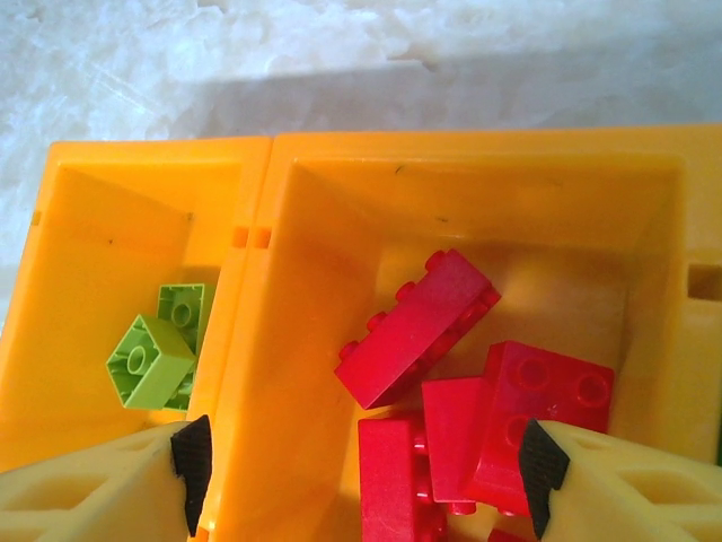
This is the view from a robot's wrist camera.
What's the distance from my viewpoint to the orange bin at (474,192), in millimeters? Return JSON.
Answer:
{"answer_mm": 132}
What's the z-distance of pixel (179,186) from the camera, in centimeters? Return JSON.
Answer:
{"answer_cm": 19.1}
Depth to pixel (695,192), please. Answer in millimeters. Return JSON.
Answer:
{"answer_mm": 93}
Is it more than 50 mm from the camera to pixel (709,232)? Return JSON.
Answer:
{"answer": true}
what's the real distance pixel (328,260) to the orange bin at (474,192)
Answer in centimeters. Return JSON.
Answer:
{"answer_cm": 5.7}
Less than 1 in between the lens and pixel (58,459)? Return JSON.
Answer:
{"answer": false}
